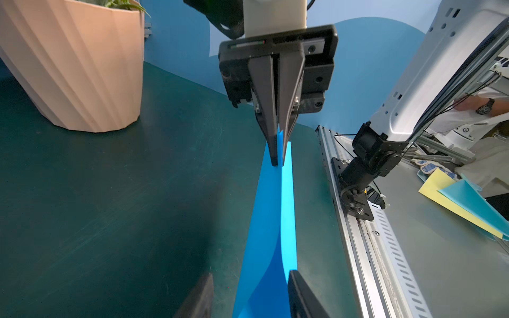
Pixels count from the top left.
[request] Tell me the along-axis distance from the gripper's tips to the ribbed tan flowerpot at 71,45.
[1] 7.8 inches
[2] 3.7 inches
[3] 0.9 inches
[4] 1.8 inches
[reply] [1]
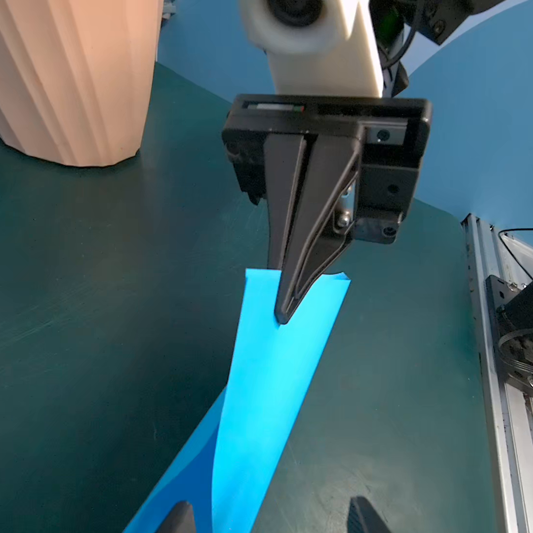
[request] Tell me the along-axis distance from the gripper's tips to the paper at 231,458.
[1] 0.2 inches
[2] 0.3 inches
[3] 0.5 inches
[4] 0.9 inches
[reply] [4]
